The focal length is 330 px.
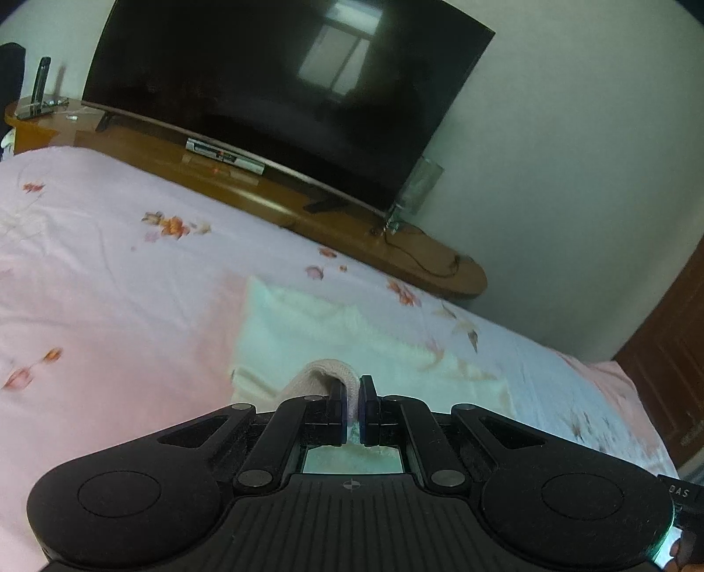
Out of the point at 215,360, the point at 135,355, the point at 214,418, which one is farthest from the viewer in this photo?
the point at 215,360

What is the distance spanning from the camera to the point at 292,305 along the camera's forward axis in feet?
1.31

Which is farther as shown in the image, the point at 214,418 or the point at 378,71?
the point at 378,71

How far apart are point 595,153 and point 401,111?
0.97 meters

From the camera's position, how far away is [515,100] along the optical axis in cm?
97.5

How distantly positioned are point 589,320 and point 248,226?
183.0cm

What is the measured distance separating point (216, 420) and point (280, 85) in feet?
3.16

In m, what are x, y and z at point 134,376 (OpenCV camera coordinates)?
(-0.181, 0.059, 0.225)

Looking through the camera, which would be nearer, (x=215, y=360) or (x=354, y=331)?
(x=215, y=360)

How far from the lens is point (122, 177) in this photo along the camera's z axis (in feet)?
1.38

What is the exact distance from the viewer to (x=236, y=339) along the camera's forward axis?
0.32 m

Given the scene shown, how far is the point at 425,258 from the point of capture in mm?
1056

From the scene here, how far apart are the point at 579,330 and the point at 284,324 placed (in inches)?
71.36

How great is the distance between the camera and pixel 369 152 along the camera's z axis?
0.88 metres

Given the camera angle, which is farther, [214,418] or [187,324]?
[187,324]

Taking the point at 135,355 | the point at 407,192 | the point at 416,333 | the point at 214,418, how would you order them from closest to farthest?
1. the point at 214,418
2. the point at 135,355
3. the point at 416,333
4. the point at 407,192

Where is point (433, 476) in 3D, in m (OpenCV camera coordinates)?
(0.017, 0.036, 0.062)

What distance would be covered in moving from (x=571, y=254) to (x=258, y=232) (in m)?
1.45

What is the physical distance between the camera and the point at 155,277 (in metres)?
0.32

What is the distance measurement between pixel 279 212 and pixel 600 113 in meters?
1.41

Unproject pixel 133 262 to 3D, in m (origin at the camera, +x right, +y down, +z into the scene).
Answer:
(-0.251, -0.049, 0.315)

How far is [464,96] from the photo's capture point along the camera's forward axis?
0.98m

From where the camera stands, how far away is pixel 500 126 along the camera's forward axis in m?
1.04
